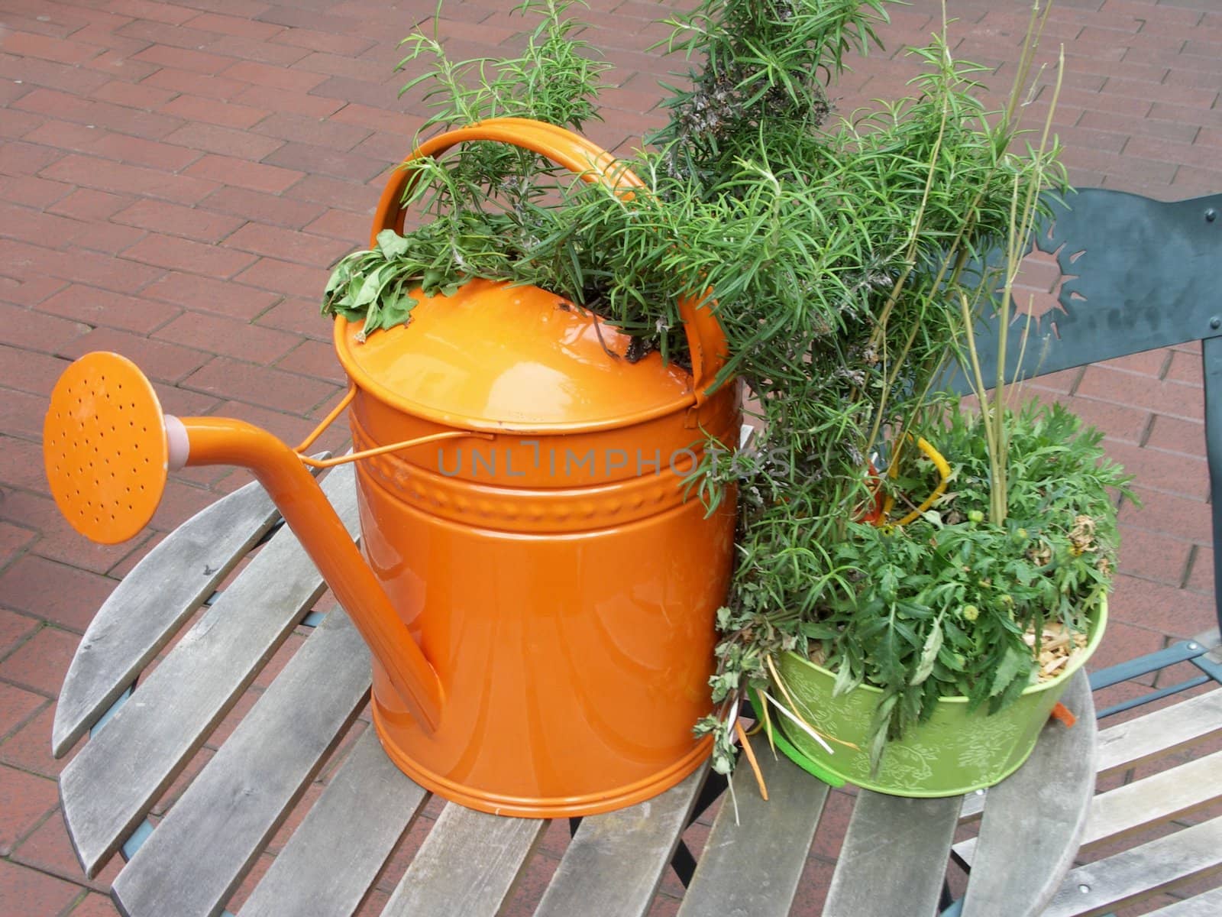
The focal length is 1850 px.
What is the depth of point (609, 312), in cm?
104.1
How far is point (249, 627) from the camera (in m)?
1.27
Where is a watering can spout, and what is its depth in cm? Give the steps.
Pixel: (153, 444)
Edges: (54, 393), (443, 697)
Apparent size = √((443 - 54)² + (697 - 393)²) = 494 px
Physical size ≈ 24.6 cm
Depth = focal length · physical size / apparent size = 1850 · 24.6 / 494 = 92.1 cm
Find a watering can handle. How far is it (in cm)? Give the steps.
Pixel: (589, 171)
Edges: (445, 132), (726, 345)
Apparent size = √((726 - 445)² + (345 - 132)²) = 353 px
Physical size ≈ 19.0 cm
Depth = focal length · physical size / apparent size = 1850 · 19.0 / 353 = 99.6 cm
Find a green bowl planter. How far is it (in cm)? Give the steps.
Pixel: (929, 743)
Edges: (787, 739), (1046, 719)
Apparent size = √((1046 - 787)² + (739 - 719)²) = 260 px
Physical size ≈ 15.3 cm
Depth = focal length · physical size / apparent size = 1850 · 15.3 / 260 = 108.9 cm
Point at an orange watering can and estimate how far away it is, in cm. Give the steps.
Pixel: (483, 525)
Edges: (92, 354), (708, 672)
Apparent size = √((708 - 92)² + (672 - 354)²) = 693 px
Physical size ≈ 38.6 cm
Depth = focal length · physical size / apparent size = 1850 · 38.6 / 693 = 103.0 cm
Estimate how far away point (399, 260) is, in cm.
107.5
